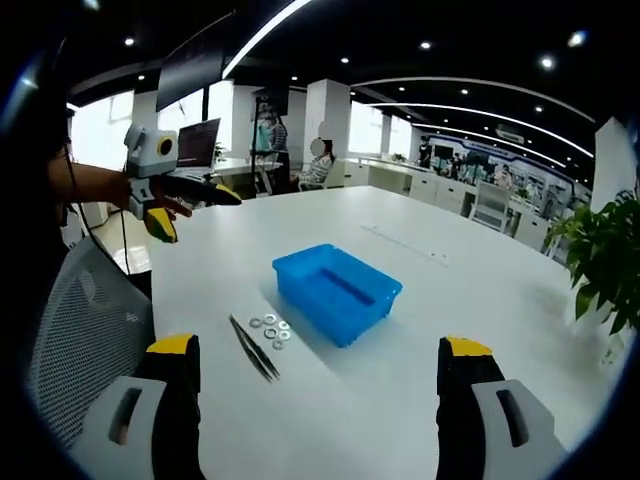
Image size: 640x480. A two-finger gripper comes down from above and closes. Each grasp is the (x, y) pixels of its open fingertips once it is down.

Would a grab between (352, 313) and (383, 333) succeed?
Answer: Yes

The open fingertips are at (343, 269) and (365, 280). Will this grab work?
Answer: No

